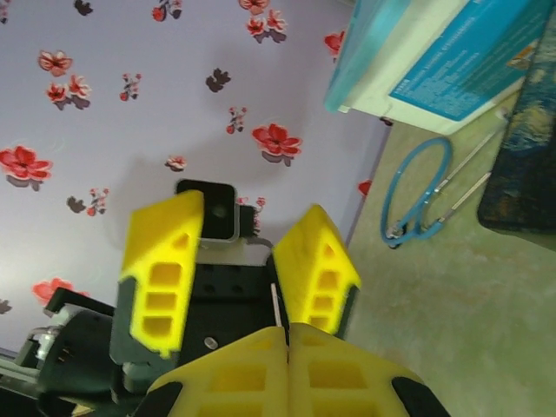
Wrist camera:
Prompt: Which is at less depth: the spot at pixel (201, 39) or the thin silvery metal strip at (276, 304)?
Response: the thin silvery metal strip at (276, 304)

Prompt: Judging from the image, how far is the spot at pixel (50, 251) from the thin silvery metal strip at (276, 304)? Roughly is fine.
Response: 747 mm

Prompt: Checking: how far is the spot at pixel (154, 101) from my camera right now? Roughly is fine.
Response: 754 mm

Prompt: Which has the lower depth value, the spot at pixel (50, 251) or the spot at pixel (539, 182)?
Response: the spot at pixel (539, 182)

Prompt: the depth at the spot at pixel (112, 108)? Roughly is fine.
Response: 745 mm

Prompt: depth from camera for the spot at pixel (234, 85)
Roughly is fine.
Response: 771 mm

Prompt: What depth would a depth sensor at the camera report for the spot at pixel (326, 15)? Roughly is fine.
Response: 788 mm

